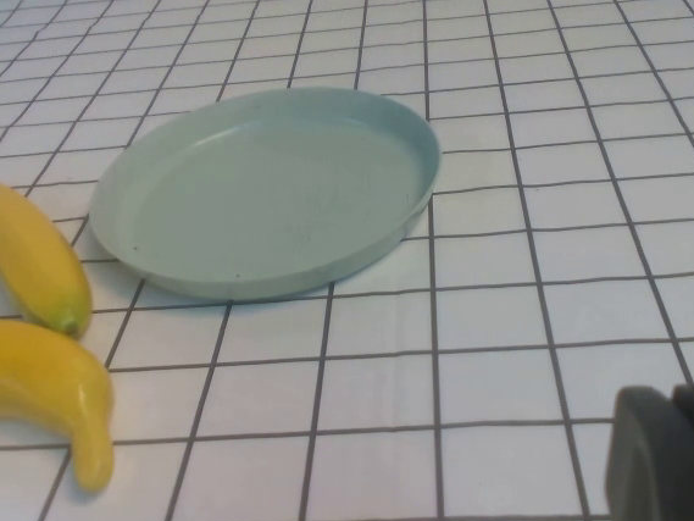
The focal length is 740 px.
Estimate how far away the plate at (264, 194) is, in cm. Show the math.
Actual size ≈ 17.6 cm
Edges: (95, 234), (440, 156)
Size in pixels = √((440 − 95)² + (234 − 156)²) = 354 px
Distance from the camera = focal length × actual size / size in pixels = 740 × 17.6 / 354 = 36.8 cm
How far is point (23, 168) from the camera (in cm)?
45.5
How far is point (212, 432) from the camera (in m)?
0.28
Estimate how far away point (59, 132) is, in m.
0.48
